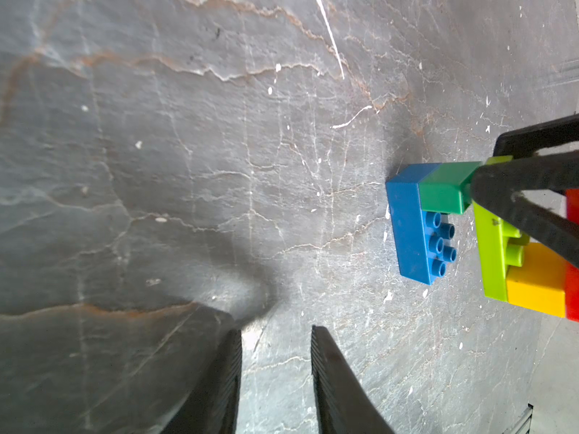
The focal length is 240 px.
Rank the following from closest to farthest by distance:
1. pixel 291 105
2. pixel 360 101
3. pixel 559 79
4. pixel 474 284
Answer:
pixel 291 105 < pixel 360 101 < pixel 474 284 < pixel 559 79

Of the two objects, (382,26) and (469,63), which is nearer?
(382,26)

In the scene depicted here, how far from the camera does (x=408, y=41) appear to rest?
5.84 inches

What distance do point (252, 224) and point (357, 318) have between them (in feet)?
0.297

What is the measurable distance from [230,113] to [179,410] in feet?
0.277

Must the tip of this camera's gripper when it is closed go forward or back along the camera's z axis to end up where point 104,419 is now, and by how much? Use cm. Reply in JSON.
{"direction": "back", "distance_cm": 2.4}

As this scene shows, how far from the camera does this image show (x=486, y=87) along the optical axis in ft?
0.767

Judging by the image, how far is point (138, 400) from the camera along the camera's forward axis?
0.256ft

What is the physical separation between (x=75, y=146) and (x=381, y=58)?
0.146m

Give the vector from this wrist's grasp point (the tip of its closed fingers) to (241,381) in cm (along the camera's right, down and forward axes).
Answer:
(-1.5, 1.7, 0.5)

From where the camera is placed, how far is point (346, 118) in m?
0.123

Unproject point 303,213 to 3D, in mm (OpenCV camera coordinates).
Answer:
(6, -2, 112)

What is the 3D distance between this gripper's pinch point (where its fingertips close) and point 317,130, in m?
0.088

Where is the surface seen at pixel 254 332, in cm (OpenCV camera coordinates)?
(-1.5, 4.5, 10.3)

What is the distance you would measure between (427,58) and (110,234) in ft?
0.664

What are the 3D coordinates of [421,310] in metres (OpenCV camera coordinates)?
(0.101, 0.067, 0.196)

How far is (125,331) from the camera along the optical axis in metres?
0.074

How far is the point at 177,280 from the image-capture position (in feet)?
0.266

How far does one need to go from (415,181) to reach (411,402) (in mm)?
169

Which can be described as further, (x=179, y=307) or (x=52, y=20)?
(x=179, y=307)

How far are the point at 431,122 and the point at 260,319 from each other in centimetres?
17.0

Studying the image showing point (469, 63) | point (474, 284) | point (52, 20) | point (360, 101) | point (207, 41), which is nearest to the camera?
point (52, 20)

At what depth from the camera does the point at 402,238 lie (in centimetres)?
15.6

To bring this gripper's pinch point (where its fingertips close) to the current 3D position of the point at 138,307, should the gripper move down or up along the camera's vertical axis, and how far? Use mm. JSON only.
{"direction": "up", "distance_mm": 20}

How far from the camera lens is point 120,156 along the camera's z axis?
6.7cm

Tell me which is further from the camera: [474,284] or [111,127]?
[474,284]

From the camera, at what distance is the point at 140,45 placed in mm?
67
